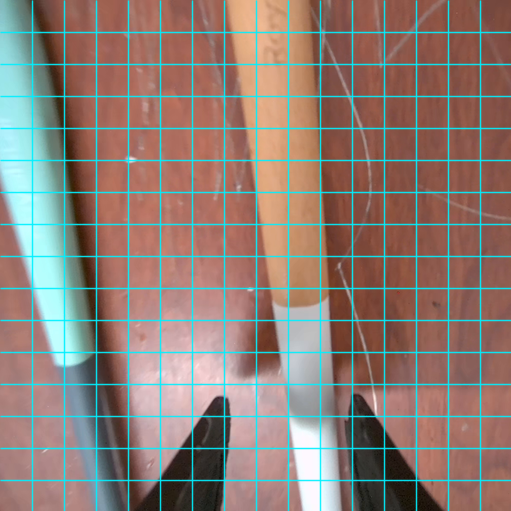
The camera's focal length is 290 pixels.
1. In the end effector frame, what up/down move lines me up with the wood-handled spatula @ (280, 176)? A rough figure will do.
up 0.07 metres
